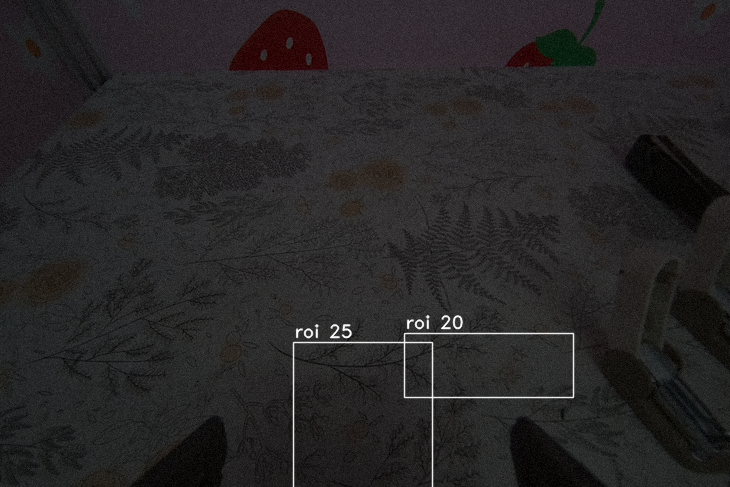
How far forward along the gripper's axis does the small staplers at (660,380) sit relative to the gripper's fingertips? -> Approx. 5.3 cm
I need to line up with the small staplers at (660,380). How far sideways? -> 16.1 cm to the right
